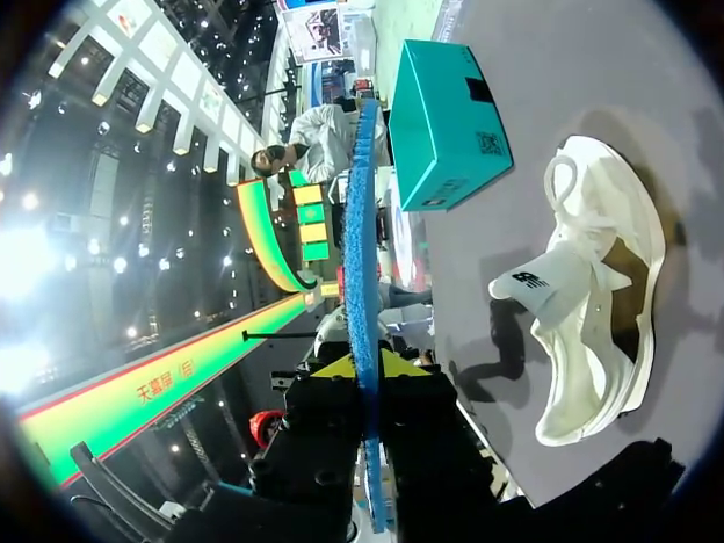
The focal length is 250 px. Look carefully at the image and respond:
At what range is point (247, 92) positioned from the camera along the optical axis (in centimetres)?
596.9

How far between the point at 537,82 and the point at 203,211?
22.047 ft

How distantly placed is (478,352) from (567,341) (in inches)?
16.45

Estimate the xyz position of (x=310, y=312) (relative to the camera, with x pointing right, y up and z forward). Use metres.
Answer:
(-1.686, -1.343, 7.851)

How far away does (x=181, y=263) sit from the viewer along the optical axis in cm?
451.7

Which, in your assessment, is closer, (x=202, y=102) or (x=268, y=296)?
(x=202, y=102)

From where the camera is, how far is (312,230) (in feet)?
23.962

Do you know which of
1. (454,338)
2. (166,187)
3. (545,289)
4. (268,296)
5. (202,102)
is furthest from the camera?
(268,296)

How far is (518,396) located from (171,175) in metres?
6.202

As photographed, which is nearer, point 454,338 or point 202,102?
point 454,338

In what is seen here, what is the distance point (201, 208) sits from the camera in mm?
5109

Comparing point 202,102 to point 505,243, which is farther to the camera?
point 202,102

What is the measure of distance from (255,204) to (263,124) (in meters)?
3.057

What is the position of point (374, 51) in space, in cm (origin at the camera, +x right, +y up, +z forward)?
(21.1, 481.1, 379.0)

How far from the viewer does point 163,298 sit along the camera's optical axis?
388.2 cm

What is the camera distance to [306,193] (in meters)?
7.058

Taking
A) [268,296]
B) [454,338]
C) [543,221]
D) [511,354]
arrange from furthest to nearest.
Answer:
[268,296]
[454,338]
[511,354]
[543,221]

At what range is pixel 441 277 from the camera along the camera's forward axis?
81.5cm

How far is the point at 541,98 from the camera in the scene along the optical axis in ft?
0.652

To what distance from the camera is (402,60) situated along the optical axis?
0.378m

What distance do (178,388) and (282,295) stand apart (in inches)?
191.91

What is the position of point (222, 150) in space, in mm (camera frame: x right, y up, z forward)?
(-4094, 3452, 5670)

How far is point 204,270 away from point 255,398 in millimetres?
4019
